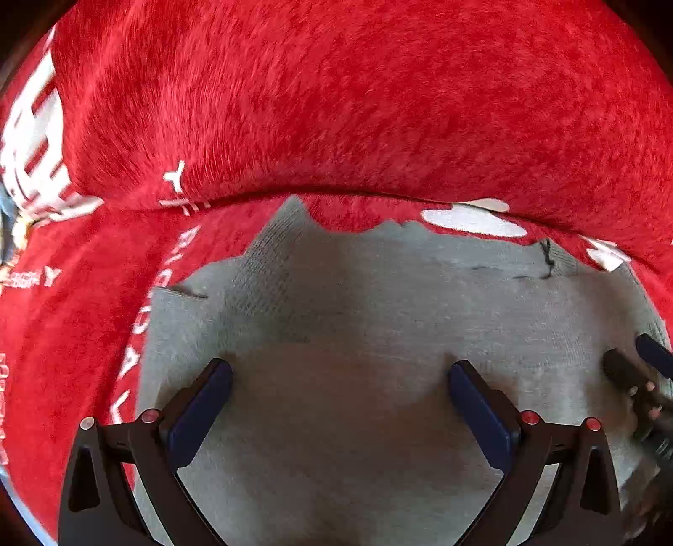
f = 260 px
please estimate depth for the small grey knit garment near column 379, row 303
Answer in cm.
It's 12 cm away.
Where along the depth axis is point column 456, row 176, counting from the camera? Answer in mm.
Looks like 150 mm.
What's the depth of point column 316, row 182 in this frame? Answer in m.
I'd say 0.17 m.
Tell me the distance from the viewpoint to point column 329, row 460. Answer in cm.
Depth: 9 cm.
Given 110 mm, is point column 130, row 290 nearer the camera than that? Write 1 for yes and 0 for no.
0
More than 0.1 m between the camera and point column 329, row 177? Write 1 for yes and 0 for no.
1
